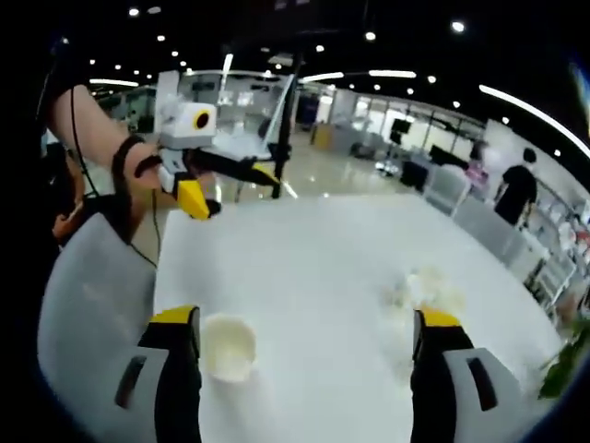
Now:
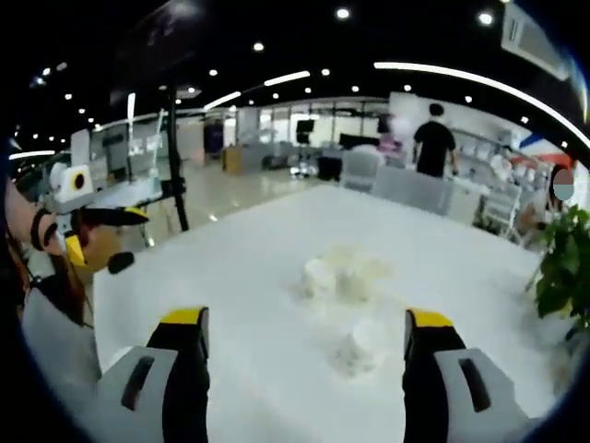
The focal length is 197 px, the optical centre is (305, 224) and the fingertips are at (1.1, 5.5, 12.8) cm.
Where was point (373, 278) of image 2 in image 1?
[451, 307]
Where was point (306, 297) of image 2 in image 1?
[394, 306]
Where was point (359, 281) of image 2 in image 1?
[441, 306]
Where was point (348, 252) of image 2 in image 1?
[438, 276]
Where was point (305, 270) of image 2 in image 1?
[406, 283]
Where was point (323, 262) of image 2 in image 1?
[419, 279]
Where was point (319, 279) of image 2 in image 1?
[413, 294]
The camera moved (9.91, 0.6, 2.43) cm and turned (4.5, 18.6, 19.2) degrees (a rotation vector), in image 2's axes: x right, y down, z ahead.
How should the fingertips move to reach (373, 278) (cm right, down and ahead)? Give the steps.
In image 1: (451, 307)
Lens distortion: too large to triangulate
Depth by eye ≈ 30.3 cm
Right of the camera ≈ 11.3 cm
Down from the camera ≈ 8.8 cm
Offset = (right, down, depth) - fingertips = (11.3, 8.8, 30.3) - (1.1, 5.5, 12.8) = (10.2, 3.3, 17.5) cm
If I closed now, would that point be between the fingertips? no
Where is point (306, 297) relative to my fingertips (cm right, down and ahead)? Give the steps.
In image 1: (394, 306)
Lens distortion: too large to triangulate
Depth by eye ≈ 31.9 cm
Right of the camera ≈ 0.2 cm
Down from the camera ≈ 12.4 cm
Offset = (right, down, depth) - fingertips = (0.2, 12.4, 31.9) - (1.1, 5.5, 12.8) = (-0.9, 6.9, 19.1) cm
If I closed now, would that point be between the fingertips? no
